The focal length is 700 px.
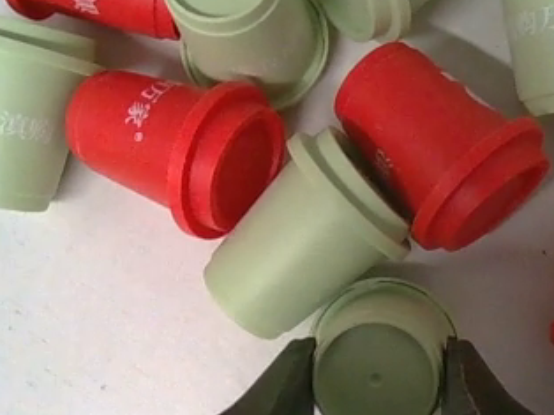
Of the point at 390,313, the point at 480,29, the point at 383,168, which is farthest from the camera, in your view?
the point at 480,29

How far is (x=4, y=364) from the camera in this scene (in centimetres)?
18.9

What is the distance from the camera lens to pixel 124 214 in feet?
0.616

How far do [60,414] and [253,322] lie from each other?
0.064 m

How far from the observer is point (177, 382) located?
0.177m

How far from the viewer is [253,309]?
0.503ft

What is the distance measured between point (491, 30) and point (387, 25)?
3.0cm

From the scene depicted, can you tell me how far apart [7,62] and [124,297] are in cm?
6.1

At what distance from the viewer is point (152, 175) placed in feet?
0.525

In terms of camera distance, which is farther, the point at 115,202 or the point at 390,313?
the point at 115,202

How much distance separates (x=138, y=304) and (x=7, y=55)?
65 mm

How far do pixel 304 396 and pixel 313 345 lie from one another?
23 millimetres

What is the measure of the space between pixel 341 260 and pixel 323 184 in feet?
0.056

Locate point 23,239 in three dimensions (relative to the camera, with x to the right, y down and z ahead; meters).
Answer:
(-0.066, 0.009, 0.193)

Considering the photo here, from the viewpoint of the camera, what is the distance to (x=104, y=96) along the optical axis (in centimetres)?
16.6

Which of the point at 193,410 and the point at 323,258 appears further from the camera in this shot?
the point at 193,410

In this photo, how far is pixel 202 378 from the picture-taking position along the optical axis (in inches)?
6.93

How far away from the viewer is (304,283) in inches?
5.91

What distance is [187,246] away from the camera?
0.182 metres

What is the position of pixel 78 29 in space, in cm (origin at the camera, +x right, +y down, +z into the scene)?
(-5.1, -4.6, 19.8)

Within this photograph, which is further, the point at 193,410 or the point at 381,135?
the point at 193,410

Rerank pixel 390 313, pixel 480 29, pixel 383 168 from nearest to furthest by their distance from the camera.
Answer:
pixel 390 313
pixel 383 168
pixel 480 29

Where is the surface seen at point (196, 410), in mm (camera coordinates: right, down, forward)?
(-20, 51, 175)
